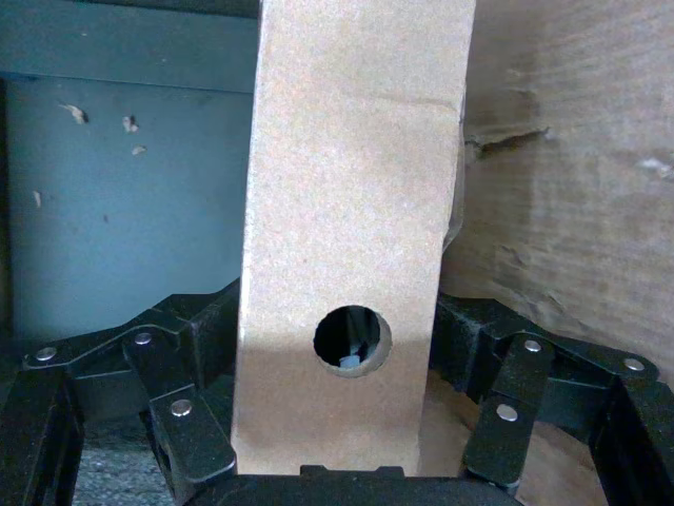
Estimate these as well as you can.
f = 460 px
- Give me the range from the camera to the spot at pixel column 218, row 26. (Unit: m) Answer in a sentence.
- Measured from the camera, the spot at pixel column 218, row 26 is 0.271 m away.
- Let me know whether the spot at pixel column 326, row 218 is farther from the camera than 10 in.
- No
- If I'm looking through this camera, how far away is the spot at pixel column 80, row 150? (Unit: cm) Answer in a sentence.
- The spot at pixel column 80, row 150 is at a depth of 27.9 cm.
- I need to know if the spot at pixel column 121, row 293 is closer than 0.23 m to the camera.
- No
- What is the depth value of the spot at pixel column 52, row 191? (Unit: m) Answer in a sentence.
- Seen from the camera, the spot at pixel column 52, row 191 lies at a depth of 0.281 m.
